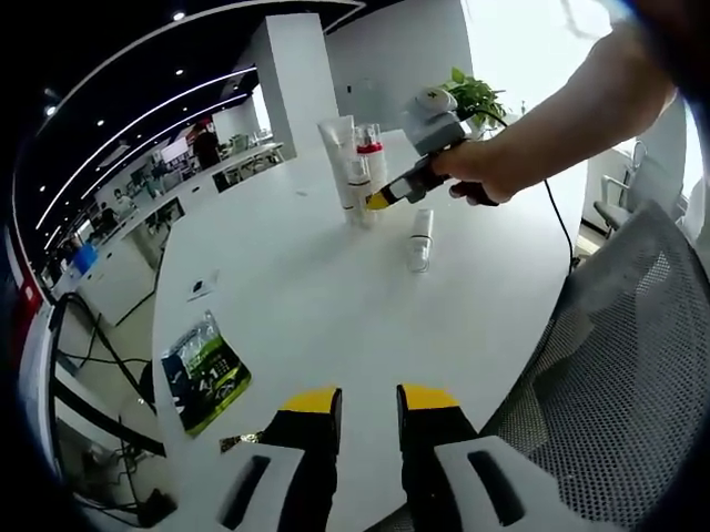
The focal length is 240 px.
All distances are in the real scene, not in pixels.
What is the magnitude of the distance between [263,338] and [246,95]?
6362 mm

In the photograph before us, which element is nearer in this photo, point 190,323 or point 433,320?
point 433,320

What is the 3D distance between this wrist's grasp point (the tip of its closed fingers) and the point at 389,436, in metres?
0.081

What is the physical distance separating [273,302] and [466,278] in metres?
0.244

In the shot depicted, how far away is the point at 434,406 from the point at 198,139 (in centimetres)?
472.3

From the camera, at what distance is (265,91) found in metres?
2.017

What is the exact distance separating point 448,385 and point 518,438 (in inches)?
3.23

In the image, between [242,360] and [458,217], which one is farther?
[458,217]

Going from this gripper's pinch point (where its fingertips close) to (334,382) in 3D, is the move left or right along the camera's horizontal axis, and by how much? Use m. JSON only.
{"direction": "left", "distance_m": 0.026}

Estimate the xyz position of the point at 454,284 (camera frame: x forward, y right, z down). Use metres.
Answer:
(0.262, 0.104, 0.005)

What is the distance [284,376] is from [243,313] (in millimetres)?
121

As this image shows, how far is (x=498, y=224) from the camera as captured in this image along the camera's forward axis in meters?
0.341

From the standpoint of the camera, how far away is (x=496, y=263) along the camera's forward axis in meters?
0.275

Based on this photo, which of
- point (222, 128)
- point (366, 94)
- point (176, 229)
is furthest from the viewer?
point (222, 128)

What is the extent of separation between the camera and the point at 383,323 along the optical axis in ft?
0.785

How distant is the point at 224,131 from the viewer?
12.532 feet

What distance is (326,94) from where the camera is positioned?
7.135 feet

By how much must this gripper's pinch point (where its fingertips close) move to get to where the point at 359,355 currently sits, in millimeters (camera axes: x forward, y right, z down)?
(91, -3, 21)

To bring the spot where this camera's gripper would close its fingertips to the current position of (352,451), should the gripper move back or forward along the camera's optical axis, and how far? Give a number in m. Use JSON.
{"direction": "forward", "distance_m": 0.023}

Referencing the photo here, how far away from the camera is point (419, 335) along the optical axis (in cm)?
22.1

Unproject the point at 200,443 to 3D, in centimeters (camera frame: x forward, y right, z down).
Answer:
(14.7, -16.8, 16.6)

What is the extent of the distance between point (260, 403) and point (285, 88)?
291.5 cm

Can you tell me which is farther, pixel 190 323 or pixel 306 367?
pixel 190 323

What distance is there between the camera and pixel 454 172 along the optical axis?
0.227 meters

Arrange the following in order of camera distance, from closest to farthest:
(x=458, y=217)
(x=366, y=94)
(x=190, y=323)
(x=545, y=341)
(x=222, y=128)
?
1. (x=545, y=341)
2. (x=190, y=323)
3. (x=458, y=217)
4. (x=366, y=94)
5. (x=222, y=128)

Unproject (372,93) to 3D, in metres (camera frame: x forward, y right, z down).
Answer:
(2.459, 0.084, -2.542)

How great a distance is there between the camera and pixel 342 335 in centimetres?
23.6
